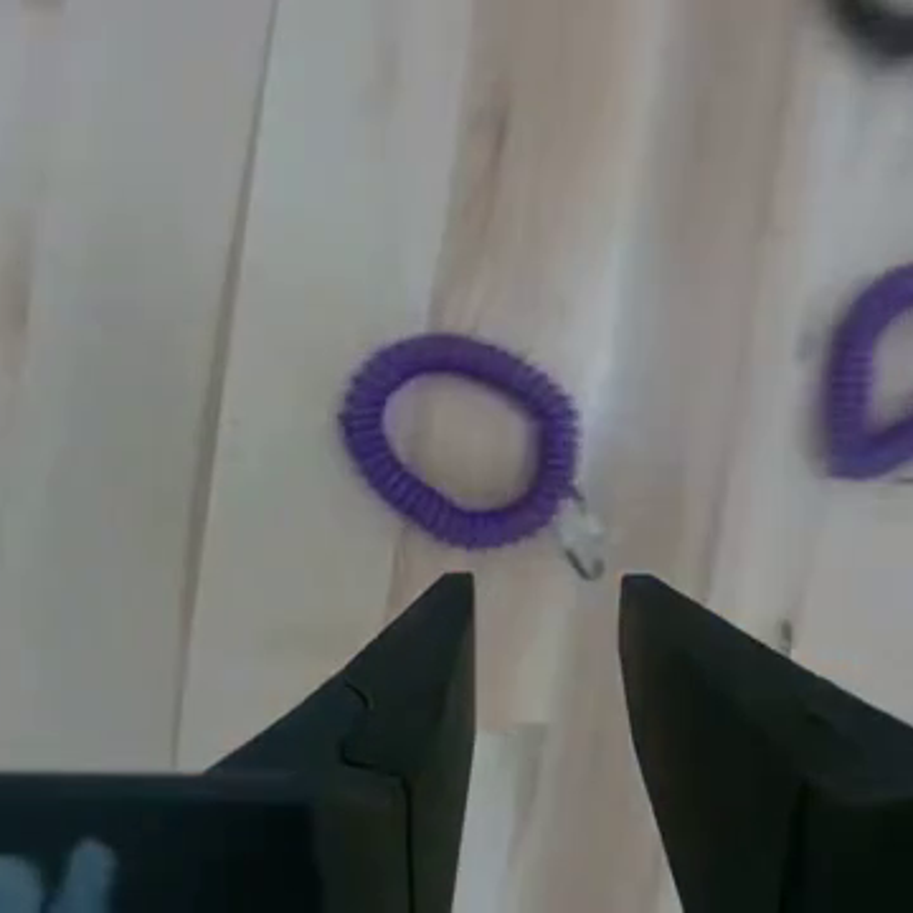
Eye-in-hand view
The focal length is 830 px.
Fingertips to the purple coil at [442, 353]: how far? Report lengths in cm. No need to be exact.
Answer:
9
